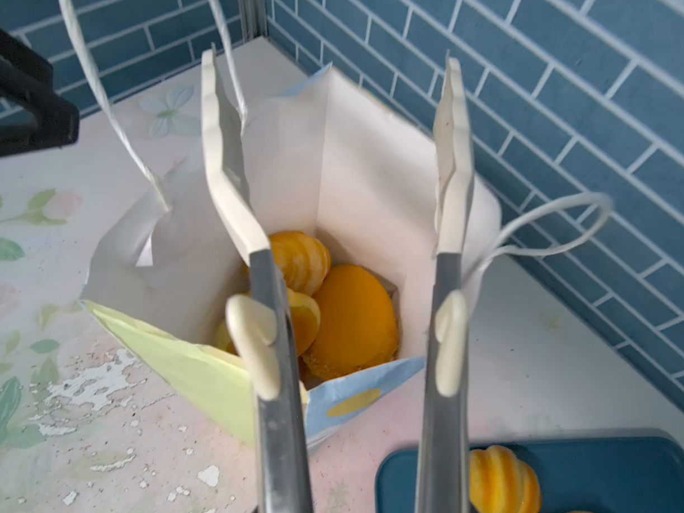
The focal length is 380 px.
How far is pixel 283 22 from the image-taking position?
67.9 cm

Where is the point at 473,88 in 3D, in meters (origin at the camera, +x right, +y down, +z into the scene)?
(0.158, -0.183, 0.466)

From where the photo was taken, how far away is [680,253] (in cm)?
37.9

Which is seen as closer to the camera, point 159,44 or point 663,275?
point 663,275

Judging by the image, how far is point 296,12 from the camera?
642mm

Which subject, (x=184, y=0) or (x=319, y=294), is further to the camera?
(x=184, y=0)

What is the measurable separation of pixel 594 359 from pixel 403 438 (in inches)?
11.09

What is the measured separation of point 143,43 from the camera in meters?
0.632

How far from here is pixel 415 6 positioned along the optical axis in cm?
47.4

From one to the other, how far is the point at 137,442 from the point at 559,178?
533 millimetres

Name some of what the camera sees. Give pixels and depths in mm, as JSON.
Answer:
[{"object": "dark blue tray", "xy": [637, 474], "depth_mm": 403}]

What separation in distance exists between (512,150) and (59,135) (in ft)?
1.467

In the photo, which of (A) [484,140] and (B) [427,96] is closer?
(A) [484,140]

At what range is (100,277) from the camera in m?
0.189

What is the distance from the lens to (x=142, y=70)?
2.137 feet

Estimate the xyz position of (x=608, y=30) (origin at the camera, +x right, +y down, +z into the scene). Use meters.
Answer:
(0.232, -0.182, 0.342)

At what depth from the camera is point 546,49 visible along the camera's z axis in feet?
1.266

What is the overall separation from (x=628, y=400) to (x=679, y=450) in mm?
72
